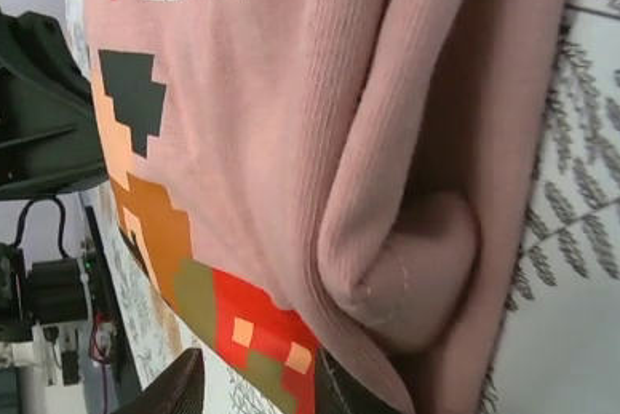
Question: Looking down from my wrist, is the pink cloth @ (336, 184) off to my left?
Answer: No

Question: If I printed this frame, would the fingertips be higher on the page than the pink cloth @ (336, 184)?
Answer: No

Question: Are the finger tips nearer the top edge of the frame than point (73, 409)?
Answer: Yes

